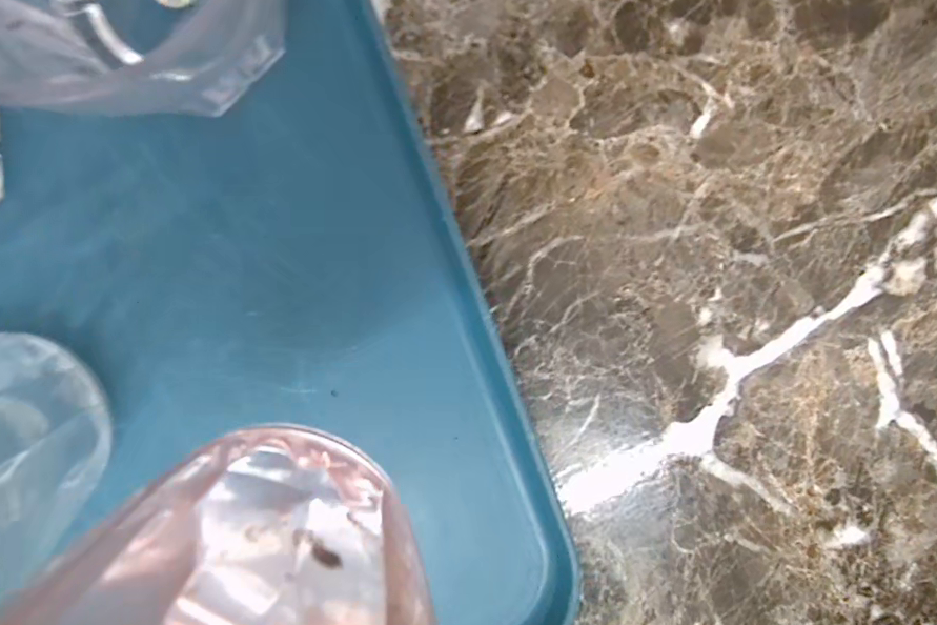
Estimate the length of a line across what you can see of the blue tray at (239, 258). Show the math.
Real size ≈ 19.5 cm
Opposite edges: (95, 118), (575, 563)
Size in the image = sqrt((575 - 95)^2 + (563 - 118)^2) = 655 px
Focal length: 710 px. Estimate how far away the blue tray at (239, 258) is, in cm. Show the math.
Depth = focal length * real size / size in the image = 710 * 19.5 / 655 = 21.1 cm
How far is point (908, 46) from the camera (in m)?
0.22
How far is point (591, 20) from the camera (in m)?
0.21
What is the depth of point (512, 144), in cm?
21.9
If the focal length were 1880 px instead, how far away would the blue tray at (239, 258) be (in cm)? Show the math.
Depth = focal length * real size / size in the image = 1880 * 19.5 / 655 = 56.0 cm
